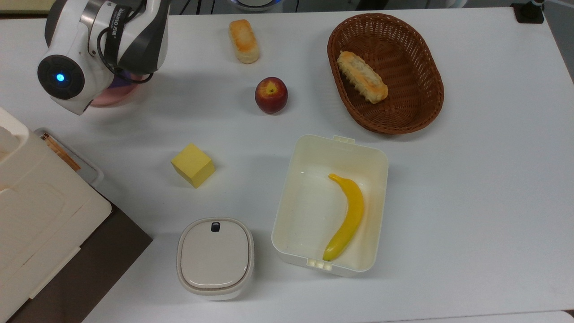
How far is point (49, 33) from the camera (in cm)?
63.6
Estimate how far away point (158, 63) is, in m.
0.69
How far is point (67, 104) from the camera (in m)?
0.77
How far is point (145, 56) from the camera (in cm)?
65.7
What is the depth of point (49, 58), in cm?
60.4
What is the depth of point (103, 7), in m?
0.64
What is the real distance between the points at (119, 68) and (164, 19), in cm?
24.1
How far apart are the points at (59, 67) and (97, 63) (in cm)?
8.0
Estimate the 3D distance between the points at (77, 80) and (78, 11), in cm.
10.8
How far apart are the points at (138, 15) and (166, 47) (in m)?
0.07
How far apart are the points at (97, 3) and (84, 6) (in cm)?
2.0
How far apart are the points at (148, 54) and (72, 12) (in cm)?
12.3
